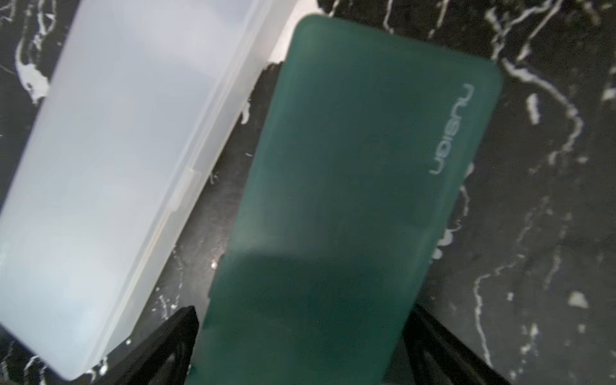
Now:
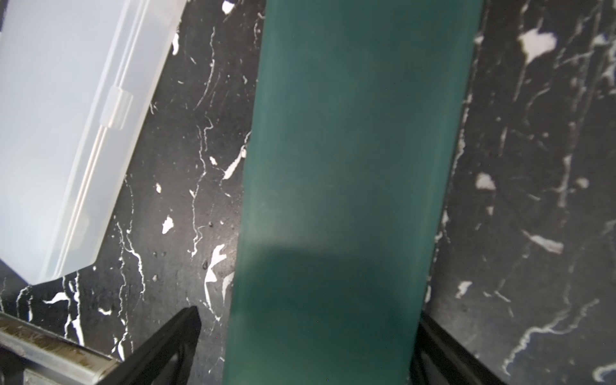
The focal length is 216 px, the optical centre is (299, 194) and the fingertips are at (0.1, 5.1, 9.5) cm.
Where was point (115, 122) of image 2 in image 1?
[180, 204]
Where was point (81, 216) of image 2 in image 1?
[129, 300]
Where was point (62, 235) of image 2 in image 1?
[109, 322]
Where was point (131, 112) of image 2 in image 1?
[194, 188]
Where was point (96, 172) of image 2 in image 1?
[151, 256]
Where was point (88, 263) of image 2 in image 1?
[123, 339]
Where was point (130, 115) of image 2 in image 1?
[193, 191]
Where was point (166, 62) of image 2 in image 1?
[232, 131]
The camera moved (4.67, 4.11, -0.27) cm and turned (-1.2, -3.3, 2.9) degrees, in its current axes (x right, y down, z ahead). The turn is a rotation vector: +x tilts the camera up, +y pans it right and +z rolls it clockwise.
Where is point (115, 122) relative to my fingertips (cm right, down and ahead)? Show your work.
Match in image 1: (180, 204)
Lens distortion: small
With the camera's turn undone = (180, 204) rotated by (1.2, 3.3, -2.9) degrees = (196, 205)
Shift in y = 205 - 122 = 83 px
Pixels from centre = 205 - 194 = 11 px
Depth = (focal length * move down - pixels from centre * move ahead) / shift = (216 * 4.11 - 11 * (-0.27)) / 83 = (887.76 - (-2.97)) / 83 = 890.73 / 83 = 10.7 cm
Right of the camera ~ -9.2 cm
Down from the camera ~ -3.4 cm
Offset = (right, down, depth) - fingertips = (-9.2, -3.4, 10.7) - (0.1, 5.1, 9.5) = (-9.3, -8.5, 1.2) cm
Between the fingers? no
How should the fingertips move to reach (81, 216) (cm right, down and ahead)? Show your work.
Match in image 1: (129, 300)
Lens distortion: small
With the camera's turn undone = (129, 300) rotated by (1.2, 3.3, -2.9) degrees = (155, 298)
Shift in y = 298 - 216 = 82 px
Pixels from centre = 298 - 194 = 104 px
Depth = (focal length * move down - pixels from centre * move ahead) / shift = (216 * 4.11 - 104 * (-0.27)) / 82 = (887.76 - (-28.08)) / 82 = 915.84 / 82 = 11.2 cm
Right of the camera = (x - centre x) * depth / focal length = (81 - 299) * 11.2 / 216 = -11.3 cm
Down from the camera = (y - centre y) * depth / focal length = (216 - 194) * 11.2 / 216 = 1.1 cm
Offset = (right, down, depth) - fingertips = (-11.3, 1.1, 11.2) - (0.1, 5.1, 9.5) = (-11.4, -4.0, 1.7) cm
Between the fingers? no
